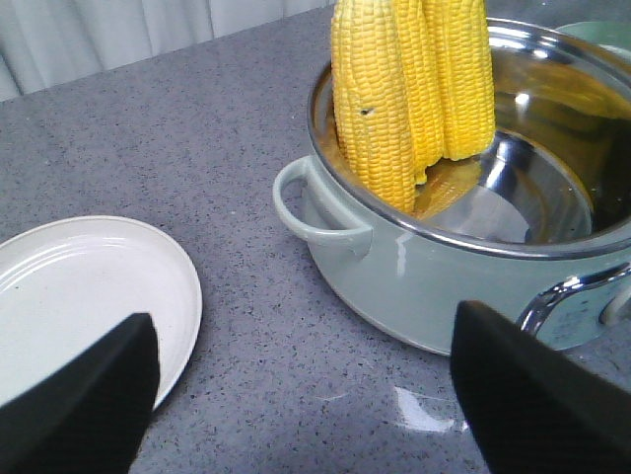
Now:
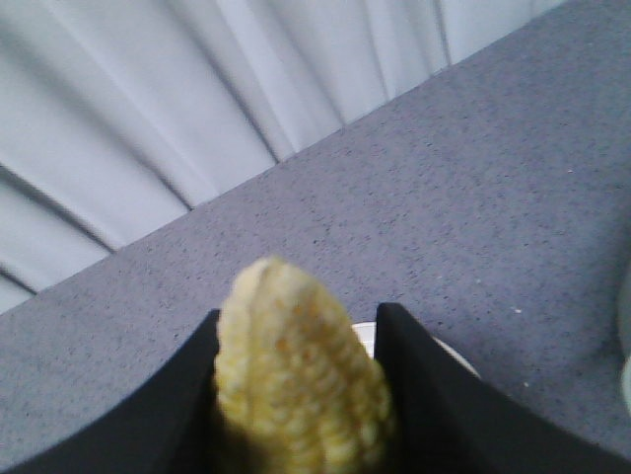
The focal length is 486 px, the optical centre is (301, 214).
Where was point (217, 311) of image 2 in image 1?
on the gripper
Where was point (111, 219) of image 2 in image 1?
out of view
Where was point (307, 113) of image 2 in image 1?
[65, 43]
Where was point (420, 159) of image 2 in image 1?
[176, 102]
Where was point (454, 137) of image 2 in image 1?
[208, 89]
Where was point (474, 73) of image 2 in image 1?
[234, 47]
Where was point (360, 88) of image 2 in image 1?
[126, 35]
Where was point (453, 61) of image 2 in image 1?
[217, 36]
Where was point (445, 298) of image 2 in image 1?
[177, 205]
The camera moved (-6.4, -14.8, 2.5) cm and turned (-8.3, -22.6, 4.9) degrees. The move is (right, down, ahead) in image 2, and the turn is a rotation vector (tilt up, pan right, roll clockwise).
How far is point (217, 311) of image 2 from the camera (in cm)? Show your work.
In image 1: it moves with the camera, so can't triangulate
Depth by eye ≈ 11.2 cm
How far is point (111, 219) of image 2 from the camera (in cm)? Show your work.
In image 1: out of view, so can't triangulate
Depth by eye ≈ 59.4 cm
